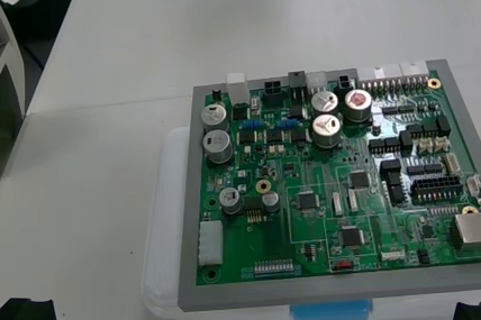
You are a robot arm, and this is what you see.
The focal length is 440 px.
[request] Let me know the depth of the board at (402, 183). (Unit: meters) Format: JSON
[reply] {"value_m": 0.271}
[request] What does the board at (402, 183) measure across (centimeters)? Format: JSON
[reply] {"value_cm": 17.3}
